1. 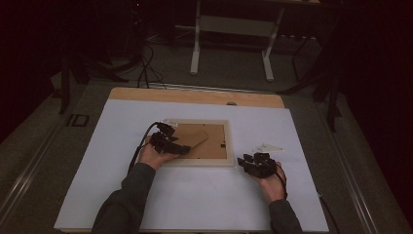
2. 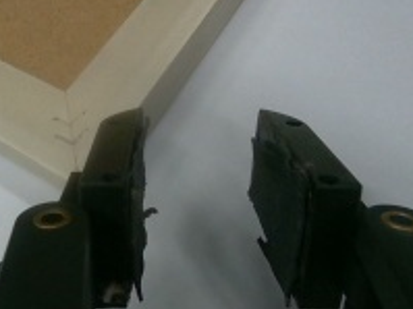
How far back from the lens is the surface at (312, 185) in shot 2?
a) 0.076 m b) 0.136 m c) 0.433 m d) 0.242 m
a)

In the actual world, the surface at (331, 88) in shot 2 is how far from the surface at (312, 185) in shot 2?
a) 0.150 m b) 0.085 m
b)

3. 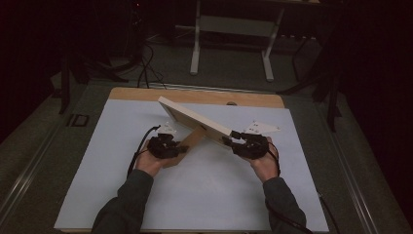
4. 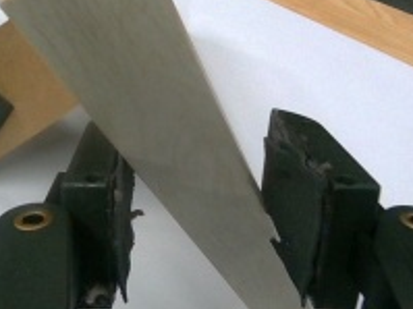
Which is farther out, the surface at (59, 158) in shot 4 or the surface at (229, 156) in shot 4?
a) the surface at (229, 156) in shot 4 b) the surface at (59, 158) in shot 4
b)

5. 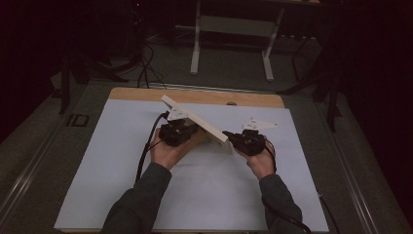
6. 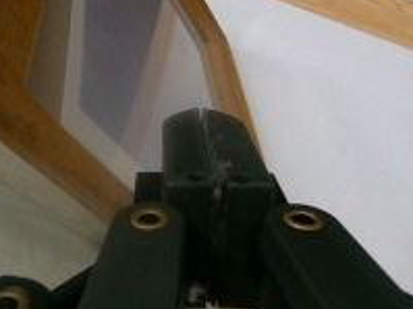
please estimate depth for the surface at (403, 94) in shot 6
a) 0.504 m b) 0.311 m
b)

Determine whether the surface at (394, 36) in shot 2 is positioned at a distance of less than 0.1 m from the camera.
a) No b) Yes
a)

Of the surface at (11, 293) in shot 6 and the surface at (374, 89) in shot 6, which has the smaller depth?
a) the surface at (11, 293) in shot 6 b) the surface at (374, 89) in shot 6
a)

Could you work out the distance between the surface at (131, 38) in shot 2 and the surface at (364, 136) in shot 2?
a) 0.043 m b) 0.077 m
b)

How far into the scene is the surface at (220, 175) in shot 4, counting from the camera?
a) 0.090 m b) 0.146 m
a)

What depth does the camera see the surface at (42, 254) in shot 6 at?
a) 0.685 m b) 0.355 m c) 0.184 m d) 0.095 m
d)

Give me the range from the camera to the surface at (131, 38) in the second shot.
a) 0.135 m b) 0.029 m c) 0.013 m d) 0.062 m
a)

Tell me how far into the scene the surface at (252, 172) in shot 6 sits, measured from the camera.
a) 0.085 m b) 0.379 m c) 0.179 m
a)

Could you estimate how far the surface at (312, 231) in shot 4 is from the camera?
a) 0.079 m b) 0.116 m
a)

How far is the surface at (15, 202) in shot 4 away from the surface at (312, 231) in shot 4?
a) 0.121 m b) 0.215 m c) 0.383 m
b)

